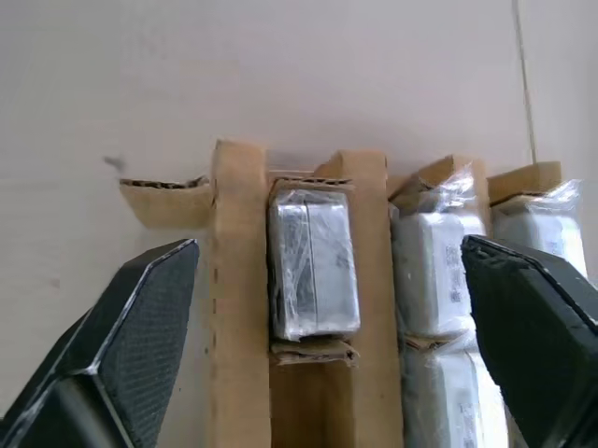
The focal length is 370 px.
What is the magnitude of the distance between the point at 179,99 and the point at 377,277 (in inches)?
4.19

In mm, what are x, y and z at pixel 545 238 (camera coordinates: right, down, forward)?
(92, 6, 135)

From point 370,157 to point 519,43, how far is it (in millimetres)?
142

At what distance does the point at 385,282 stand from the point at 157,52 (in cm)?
13.0

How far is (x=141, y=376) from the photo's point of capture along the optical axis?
0.07 meters

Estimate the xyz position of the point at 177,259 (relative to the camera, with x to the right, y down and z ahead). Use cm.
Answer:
(-2.7, 0.9, 8.5)

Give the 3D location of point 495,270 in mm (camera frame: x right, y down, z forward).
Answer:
(43, 10, 79)

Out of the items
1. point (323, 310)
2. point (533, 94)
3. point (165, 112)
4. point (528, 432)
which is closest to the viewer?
point (528, 432)

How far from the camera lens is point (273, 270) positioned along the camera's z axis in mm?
112

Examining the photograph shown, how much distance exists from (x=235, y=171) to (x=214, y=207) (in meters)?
0.01

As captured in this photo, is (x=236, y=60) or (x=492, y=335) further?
(x=236, y=60)

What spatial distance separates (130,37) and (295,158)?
0.09 meters

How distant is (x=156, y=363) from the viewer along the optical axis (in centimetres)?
7.1

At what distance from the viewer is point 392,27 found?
0.604ft

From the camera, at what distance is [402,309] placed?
0.12 metres

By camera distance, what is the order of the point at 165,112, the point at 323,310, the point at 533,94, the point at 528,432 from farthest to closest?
the point at 533,94 > the point at 165,112 > the point at 323,310 > the point at 528,432

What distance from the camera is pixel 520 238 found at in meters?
0.14

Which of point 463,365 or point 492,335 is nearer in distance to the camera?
point 492,335

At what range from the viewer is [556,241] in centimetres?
13.5

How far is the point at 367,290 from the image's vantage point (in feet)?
0.41

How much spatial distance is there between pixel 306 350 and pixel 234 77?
0.386ft

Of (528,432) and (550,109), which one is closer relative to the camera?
(528,432)

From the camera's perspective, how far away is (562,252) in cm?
13.4
